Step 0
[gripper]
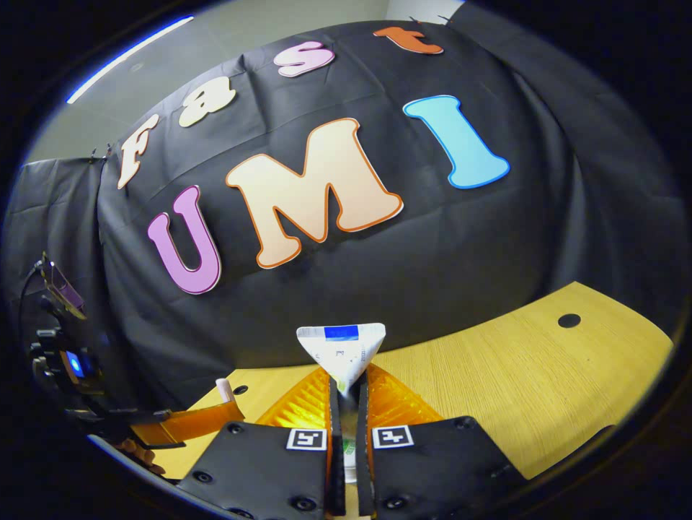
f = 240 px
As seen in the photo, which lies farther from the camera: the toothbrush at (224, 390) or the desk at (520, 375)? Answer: the desk
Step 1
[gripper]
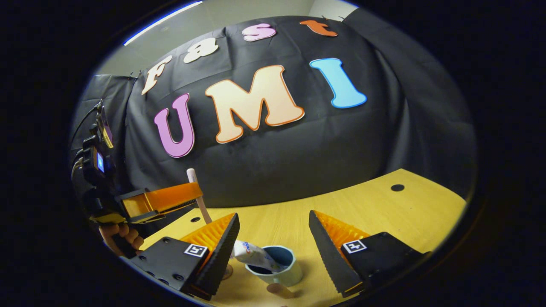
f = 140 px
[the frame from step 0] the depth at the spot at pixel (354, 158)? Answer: 47.3 cm
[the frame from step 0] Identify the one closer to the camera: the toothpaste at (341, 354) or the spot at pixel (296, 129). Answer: the toothpaste at (341, 354)
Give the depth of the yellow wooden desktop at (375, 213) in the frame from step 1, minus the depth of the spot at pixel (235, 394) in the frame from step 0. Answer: -25.0 cm
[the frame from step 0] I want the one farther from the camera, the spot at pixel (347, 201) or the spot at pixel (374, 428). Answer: the spot at pixel (347, 201)
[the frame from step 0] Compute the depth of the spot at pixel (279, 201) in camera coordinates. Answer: 50.1 cm
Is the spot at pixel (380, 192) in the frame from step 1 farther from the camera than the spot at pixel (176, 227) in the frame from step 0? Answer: no
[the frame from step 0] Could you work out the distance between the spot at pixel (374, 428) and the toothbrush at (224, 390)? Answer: 19.2 cm
